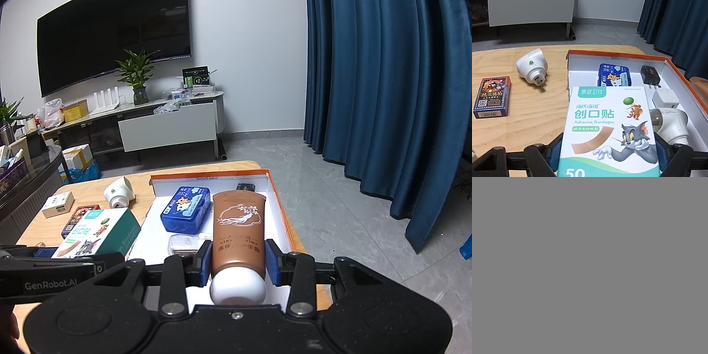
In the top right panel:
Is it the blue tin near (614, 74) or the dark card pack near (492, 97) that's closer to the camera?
dark card pack

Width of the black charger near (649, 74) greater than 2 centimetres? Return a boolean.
true

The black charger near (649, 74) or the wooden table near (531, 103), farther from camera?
black charger

